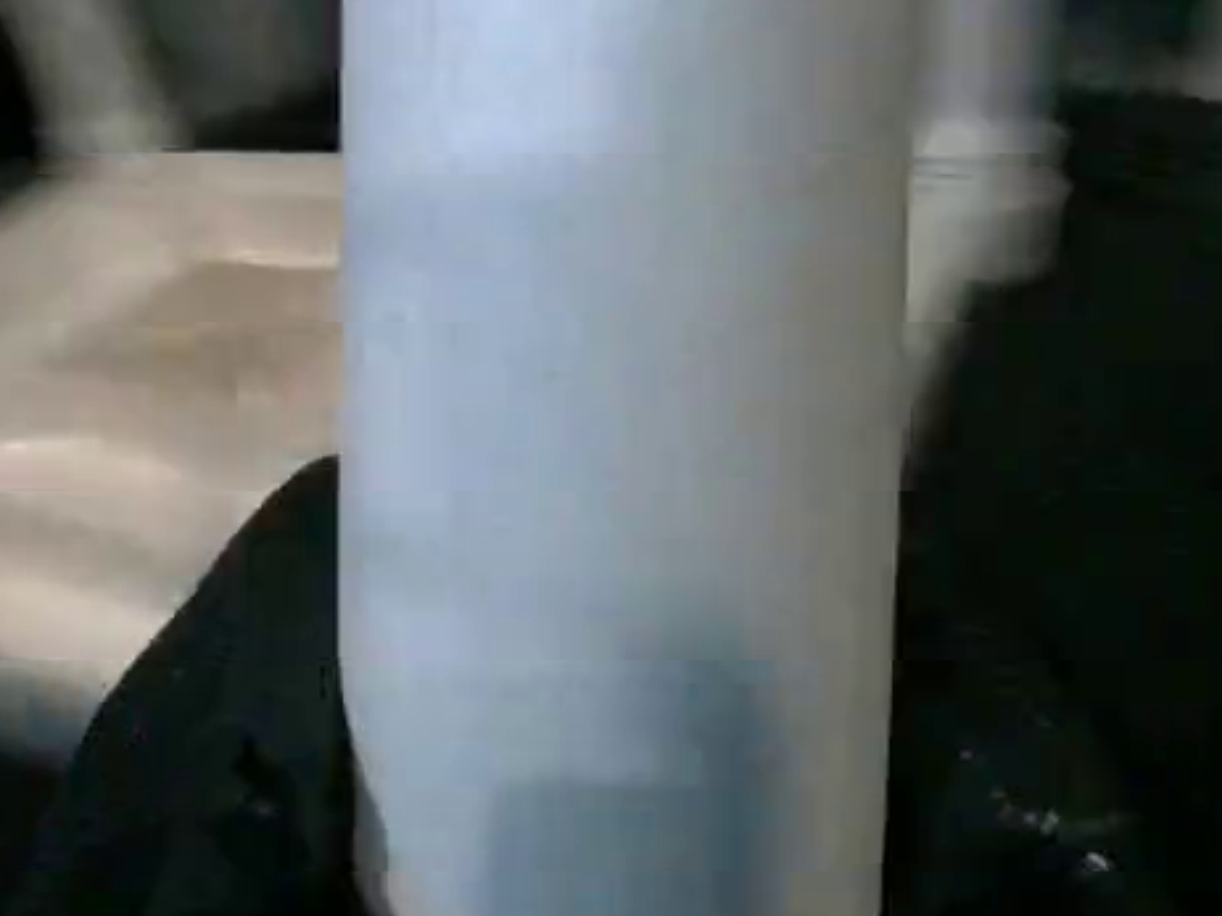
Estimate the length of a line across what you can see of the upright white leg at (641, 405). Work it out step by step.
Physical span ≈ 3.9 cm
Endpoints: (344, 404), (904, 407)
Span in pixels = √((904 − 344)² + (407 − 404)²) = 560 px
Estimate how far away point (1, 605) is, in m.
0.355
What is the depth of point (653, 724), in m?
0.065
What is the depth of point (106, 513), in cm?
39.4
